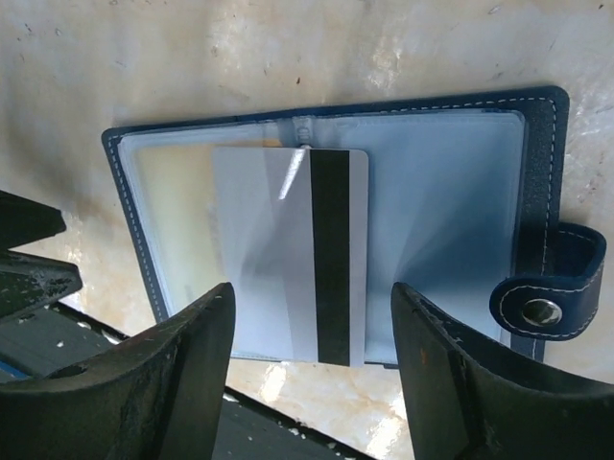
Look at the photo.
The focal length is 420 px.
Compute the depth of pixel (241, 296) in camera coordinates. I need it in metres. 0.17 m.
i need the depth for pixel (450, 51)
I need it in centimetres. 12 cm.
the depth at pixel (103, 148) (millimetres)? 173 mm.
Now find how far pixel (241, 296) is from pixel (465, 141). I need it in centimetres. 10 cm.
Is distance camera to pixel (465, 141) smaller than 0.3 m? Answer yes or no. Yes.
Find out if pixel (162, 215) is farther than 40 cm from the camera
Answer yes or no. No.
